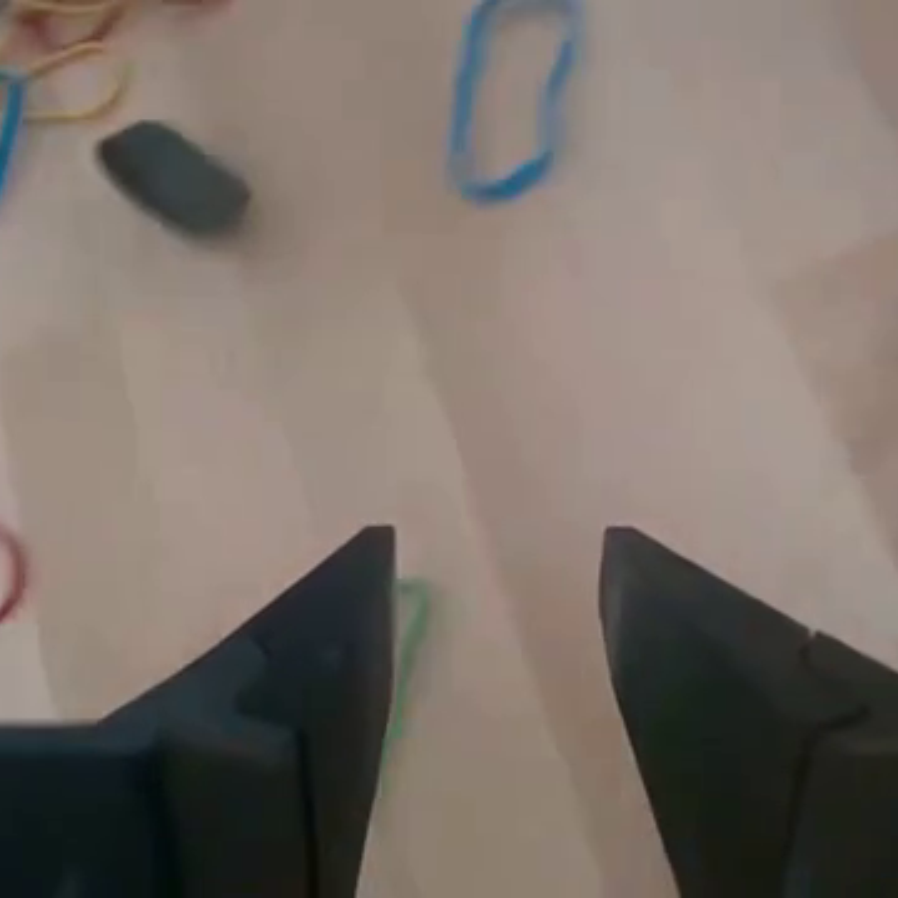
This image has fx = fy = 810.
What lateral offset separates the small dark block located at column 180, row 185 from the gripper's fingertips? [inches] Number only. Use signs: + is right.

-3.3

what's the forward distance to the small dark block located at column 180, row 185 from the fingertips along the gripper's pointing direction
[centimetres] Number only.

16.7

